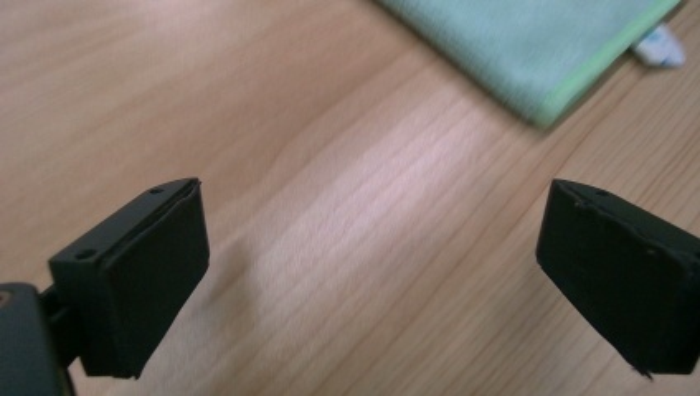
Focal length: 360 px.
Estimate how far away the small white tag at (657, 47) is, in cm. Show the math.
True span ≈ 1.6 cm
Endpoints: (647, 35), (672, 66)
Span in the image = √((672 - 647)² + (66 - 35)²) = 40 px
Distance = focal length · true span / span in the image = 360 · 1.6 / 40 = 14.4 cm
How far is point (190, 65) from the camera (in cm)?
14.1
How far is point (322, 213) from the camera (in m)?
0.117
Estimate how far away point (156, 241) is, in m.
0.069
